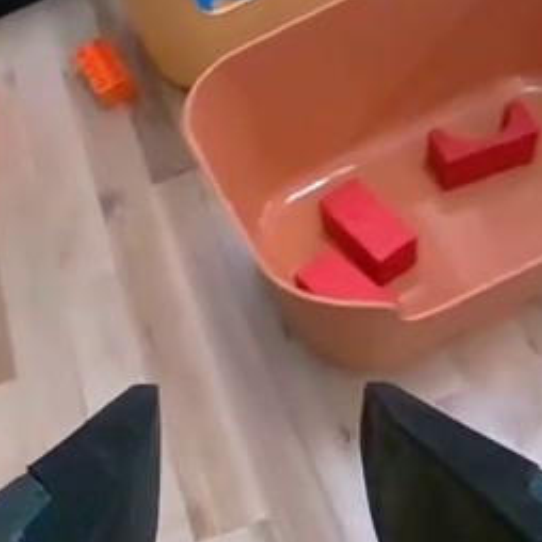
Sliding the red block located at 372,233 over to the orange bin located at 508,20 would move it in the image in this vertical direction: up.
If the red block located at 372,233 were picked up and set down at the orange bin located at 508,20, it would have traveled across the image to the right.
